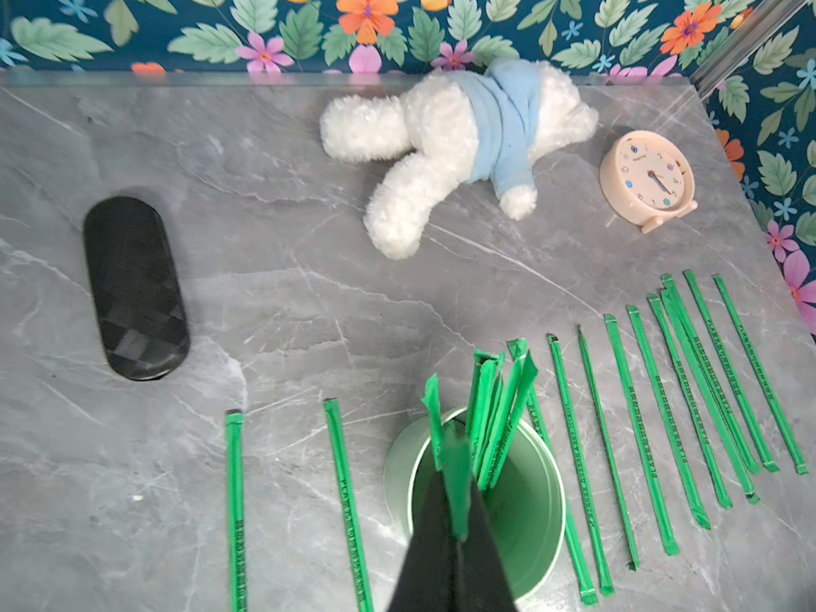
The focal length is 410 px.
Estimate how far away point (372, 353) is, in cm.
41.3
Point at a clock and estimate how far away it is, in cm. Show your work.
Position in the image: (644, 172)
Endpoints: (624, 135), (667, 220)
Size in the image = √((667 − 624)² + (220 − 135)²) = 95 px
True size ≈ 12.8 cm
Distance from the camera = focal length × true size ÷ size in the image = 410 × 12.8 ÷ 95 = 55.2 cm
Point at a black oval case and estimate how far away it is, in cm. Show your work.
Position in the image: (127, 246)
Endpoints: (117, 196), (153, 378)
Size in the image = √((153 − 117)² + (378 − 196)²) = 186 px
True size ≈ 16.6 cm
Distance from the camera = focal length × true size ÷ size in the image = 410 × 16.6 ÷ 186 = 36.6 cm
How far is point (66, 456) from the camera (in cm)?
32.8
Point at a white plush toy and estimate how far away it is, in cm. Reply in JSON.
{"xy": [474, 125], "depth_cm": 42.1}
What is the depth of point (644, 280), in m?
0.529
